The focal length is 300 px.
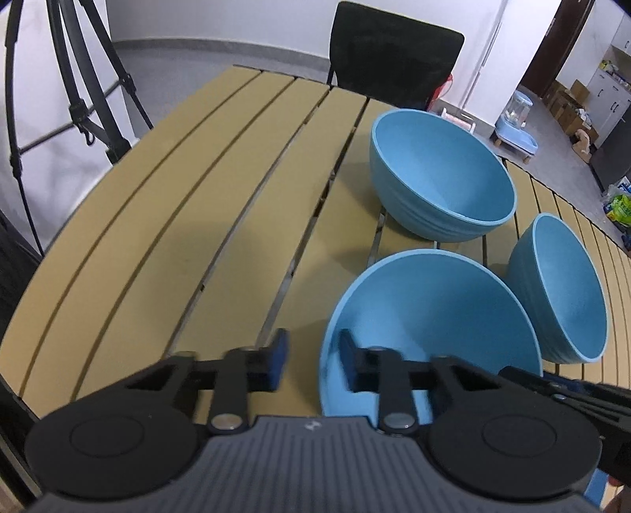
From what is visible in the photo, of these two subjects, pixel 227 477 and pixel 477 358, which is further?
pixel 477 358

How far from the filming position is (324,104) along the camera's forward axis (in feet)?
1.178

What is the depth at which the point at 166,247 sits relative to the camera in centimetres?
22.3

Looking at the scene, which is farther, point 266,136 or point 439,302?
point 266,136

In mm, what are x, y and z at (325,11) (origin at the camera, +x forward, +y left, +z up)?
(1103, -47, 1308)

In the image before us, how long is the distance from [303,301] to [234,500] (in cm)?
18.3

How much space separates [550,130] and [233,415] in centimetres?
313.6

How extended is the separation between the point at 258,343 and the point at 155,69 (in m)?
1.919

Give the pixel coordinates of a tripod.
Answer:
(79, 79)

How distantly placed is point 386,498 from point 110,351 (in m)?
0.216

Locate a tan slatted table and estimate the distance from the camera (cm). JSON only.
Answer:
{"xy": [158, 237], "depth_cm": 22.8}

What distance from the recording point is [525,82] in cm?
240.8

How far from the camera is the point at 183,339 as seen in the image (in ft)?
0.624

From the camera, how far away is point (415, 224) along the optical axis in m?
0.222

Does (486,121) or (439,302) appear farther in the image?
(486,121)

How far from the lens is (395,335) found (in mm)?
198

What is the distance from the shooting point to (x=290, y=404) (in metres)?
0.181

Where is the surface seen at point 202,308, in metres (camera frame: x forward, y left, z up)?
(0.204, 0.084, -0.032)

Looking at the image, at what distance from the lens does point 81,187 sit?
0.662m
